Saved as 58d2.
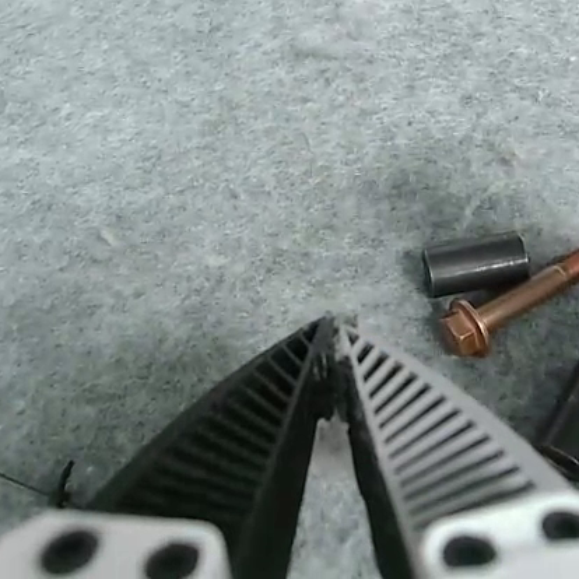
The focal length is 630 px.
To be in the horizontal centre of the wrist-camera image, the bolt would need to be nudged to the left.
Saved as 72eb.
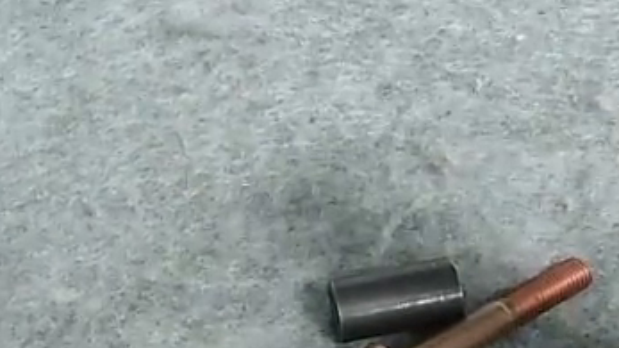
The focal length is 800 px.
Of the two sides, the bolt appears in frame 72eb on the right.
